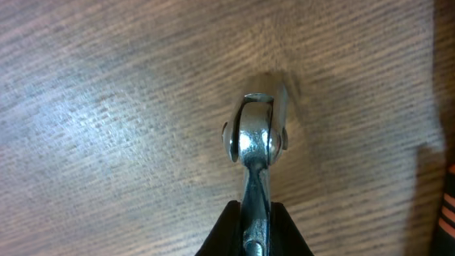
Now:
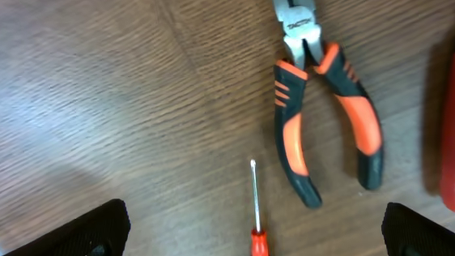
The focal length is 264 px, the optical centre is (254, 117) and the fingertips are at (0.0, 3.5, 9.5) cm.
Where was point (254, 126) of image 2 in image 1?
[395, 249]
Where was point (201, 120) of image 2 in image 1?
[315, 233]
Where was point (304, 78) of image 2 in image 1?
out of view
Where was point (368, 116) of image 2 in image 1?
out of view
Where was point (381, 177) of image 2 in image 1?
out of view
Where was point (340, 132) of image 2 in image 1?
out of view
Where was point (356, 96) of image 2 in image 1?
out of view
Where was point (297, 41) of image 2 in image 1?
out of view
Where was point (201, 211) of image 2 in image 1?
out of view
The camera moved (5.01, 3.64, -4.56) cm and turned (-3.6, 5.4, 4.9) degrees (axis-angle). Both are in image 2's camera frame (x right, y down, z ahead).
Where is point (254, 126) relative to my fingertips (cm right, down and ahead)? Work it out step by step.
In image 1: (395, 249)
Lens distortion: small
Corrected for the turn = (395, 249) rotated by (3.6, -5.4, -4.9) degrees = (370, 213)
Shift in x = 370 - 254 = 116 px
Pixels from centre = 370 - 254 = 116 px
Depth = (focal length × move right - pixels from centre × move ahead) / shift = (264 × 5.01 - 116 × (-4.56)) / 116 = (1322.64 - (-528.96)) / 116 = 1851.6 / 116 = 16.0 cm
Right of the camera = (x - centre x) × depth / focal length = (254 - 254) × 16.0 / 264 = 0.0 cm
Down from the camera = (y - centre y) × depth / focal length = (126 - 117) × 16.0 / 264 = 0.5 cm
From the fingertips = (right, down, depth) - fingertips = (0.0, 0.5, 16.0) - (0.0, 3.5, 9.5) = (0.0, -3.0, 6.5) cm
Between the fingers? no
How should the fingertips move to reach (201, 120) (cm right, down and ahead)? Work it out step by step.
In image 1: (315, 233)
Lens distortion: small
Corrected for the turn = (315, 233) rotated by (3.6, -5.4, -4.9) degrees = (297, 208)
Shift in x = 297 - 201 = 96 px
Pixels from centre = 297 - 254 = 43 px
Depth = (focal length × move right - pixels from centre × move ahead) / shift = (264 × 5.01 - 43 × (-4.56)) / 96 = (1322.64 - (-196.08)) / 96 = 1518.72 / 96 = 15.8 cm
Right of the camera = (x - centre x) × depth / focal length = (201 - 254) × 15.8 / 264 = -3.2 cm
Down from the camera = (y - centre y) × depth / focal length = (120 - 117) × 15.8 / 264 = 0.2 cm
From the fingertips = (right, down, depth) - fingertips = (-3.2, 0.2, 15.8) - (0.0, 3.5, 9.5) = (-3.2, -3.3, 6.3) cm
Between the fingers? no
